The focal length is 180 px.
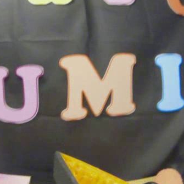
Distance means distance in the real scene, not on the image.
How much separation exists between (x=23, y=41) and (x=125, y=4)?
23.76 inches

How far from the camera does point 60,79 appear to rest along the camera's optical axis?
815 mm

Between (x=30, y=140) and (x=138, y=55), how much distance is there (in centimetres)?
70.8

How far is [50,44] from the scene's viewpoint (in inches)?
32.05

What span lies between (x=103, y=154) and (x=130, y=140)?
150 millimetres

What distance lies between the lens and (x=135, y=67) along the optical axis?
0.861 metres

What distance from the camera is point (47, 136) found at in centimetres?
81.1

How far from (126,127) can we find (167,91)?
298mm

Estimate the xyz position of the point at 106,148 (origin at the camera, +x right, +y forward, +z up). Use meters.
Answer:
(0.087, 0.837, -0.303)

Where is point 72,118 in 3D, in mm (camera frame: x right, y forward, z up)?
(-87, 819, -137)

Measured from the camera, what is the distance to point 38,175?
82.1 centimetres

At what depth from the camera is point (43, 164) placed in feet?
2.698

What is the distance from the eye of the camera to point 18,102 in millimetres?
801

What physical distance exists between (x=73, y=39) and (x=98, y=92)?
12.03 inches

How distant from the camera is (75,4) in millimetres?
839

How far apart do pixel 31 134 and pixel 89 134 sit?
278 millimetres

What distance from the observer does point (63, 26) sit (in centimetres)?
82.8

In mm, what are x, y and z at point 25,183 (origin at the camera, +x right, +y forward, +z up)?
(-203, 539, -379)
